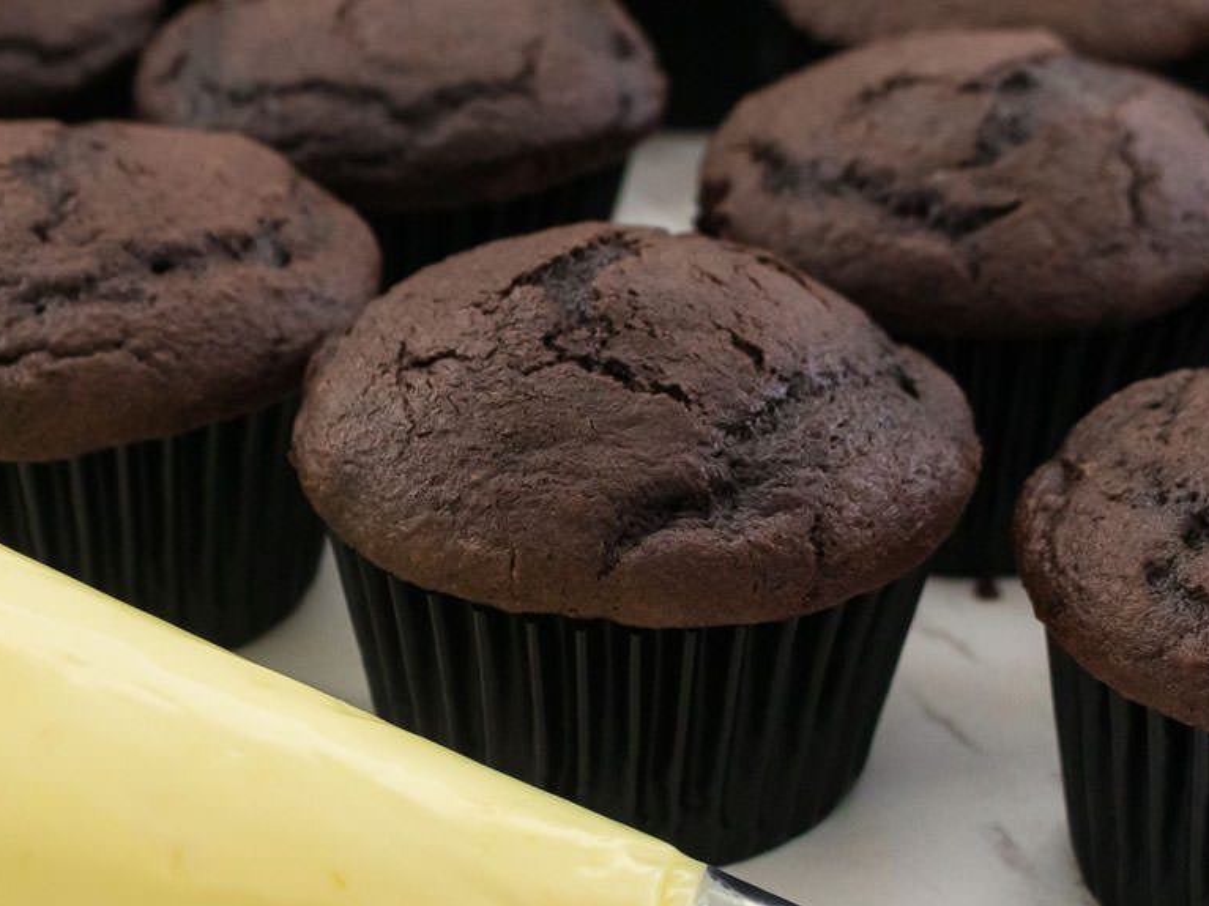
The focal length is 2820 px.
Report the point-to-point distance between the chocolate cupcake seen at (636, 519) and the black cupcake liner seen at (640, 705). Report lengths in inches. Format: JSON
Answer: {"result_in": 0.9}
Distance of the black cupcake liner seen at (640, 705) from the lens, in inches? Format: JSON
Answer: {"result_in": 11.3}
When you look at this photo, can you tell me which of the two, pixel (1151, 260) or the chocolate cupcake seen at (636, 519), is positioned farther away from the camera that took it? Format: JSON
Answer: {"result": "pixel (1151, 260)"}
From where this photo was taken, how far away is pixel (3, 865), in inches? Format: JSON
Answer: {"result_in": 9.8}
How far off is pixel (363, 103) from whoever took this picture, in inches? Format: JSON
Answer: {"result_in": 14.3}
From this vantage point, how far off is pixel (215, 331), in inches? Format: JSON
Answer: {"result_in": 12.1}
